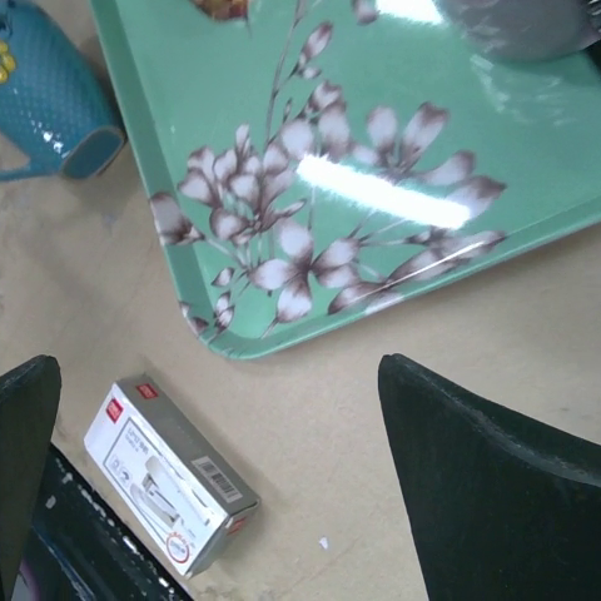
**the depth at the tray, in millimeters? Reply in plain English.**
275 mm from the camera.

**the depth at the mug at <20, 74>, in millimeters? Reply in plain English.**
325 mm from the camera.

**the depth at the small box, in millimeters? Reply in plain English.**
304 mm from the camera.

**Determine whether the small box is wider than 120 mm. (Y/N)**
N.

